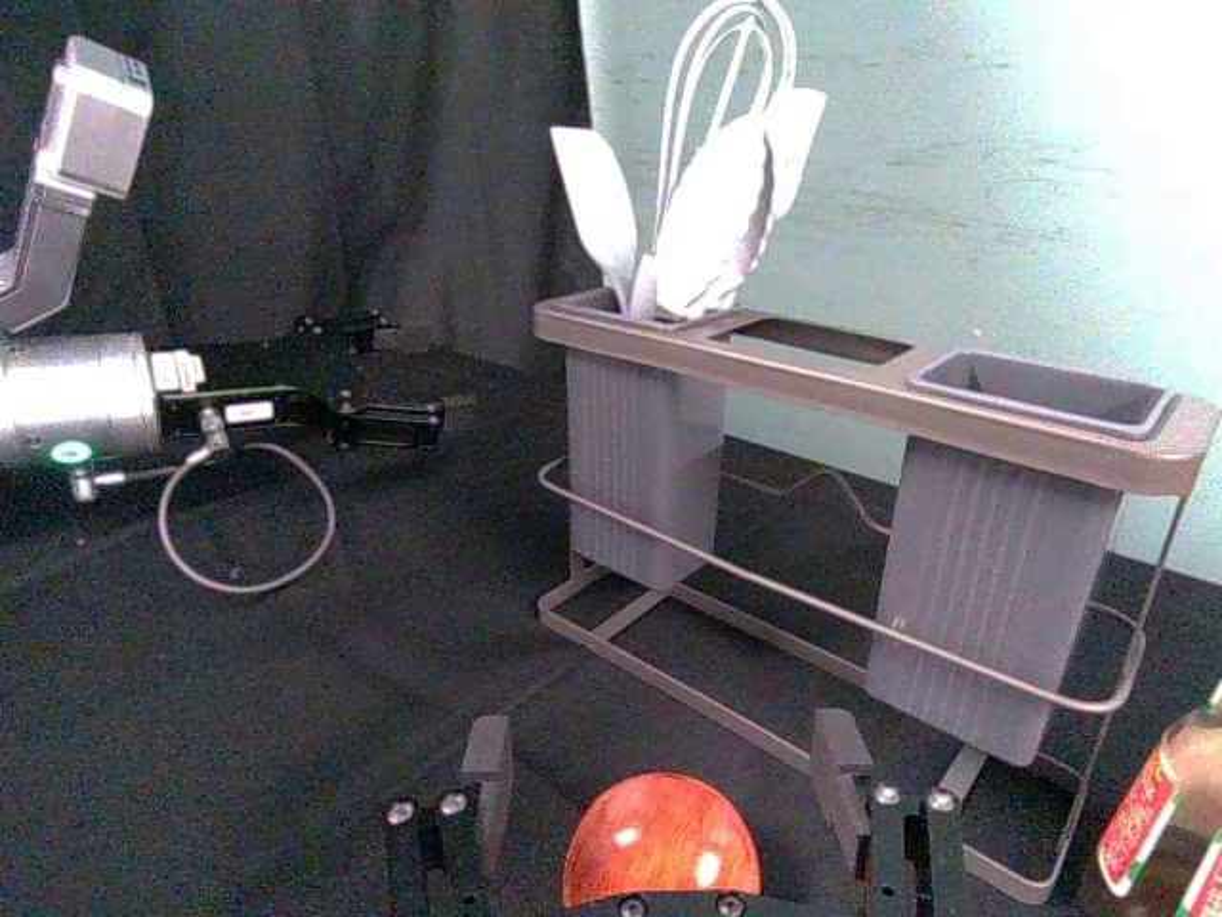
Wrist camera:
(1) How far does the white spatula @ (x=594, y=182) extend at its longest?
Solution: 75 mm
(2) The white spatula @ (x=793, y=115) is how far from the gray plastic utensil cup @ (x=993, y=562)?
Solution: 174 mm
